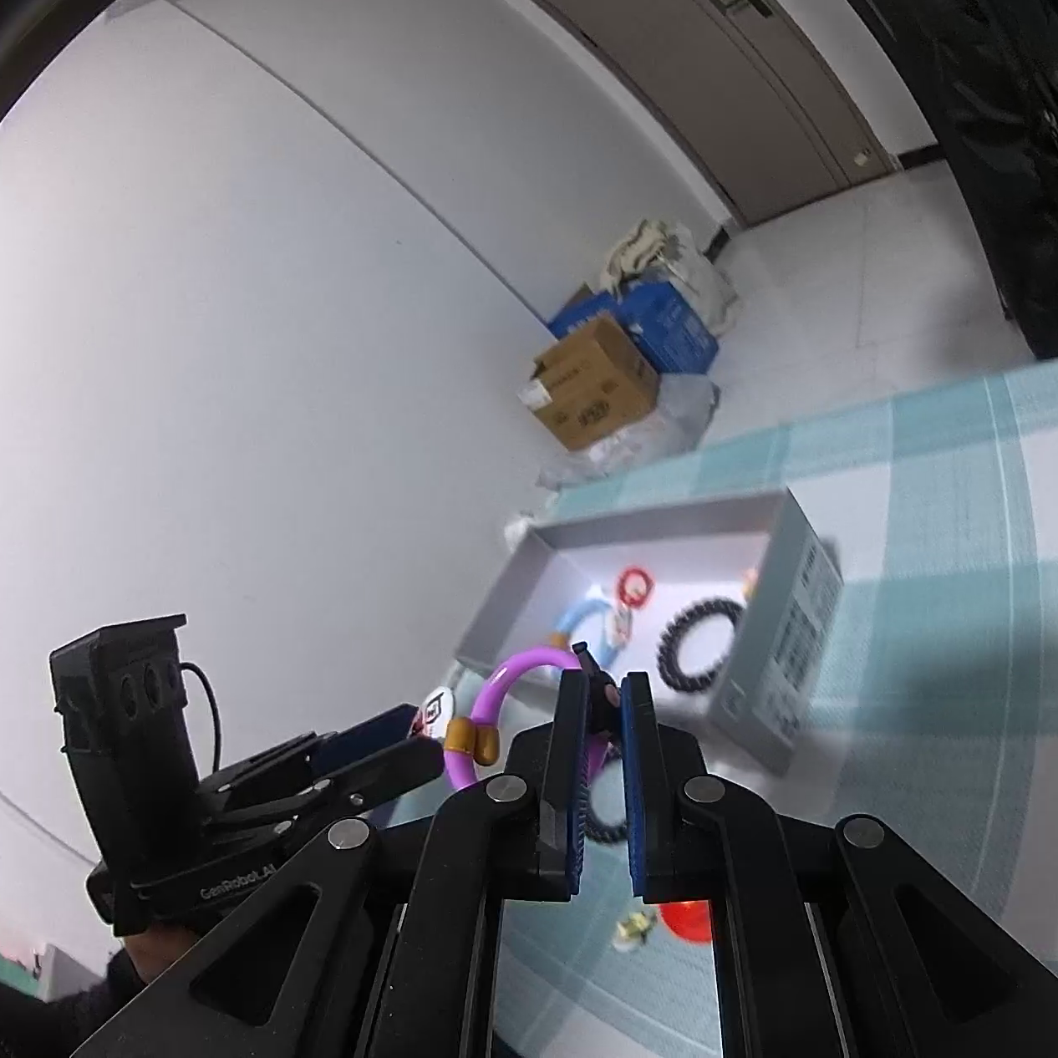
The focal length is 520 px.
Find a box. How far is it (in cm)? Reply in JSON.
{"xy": [592, 384], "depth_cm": 115.1}
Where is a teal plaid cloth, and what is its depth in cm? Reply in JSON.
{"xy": [1010, 694], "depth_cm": 13.5}
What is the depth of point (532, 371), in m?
1.327
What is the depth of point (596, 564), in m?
0.322
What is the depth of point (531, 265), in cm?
134.8
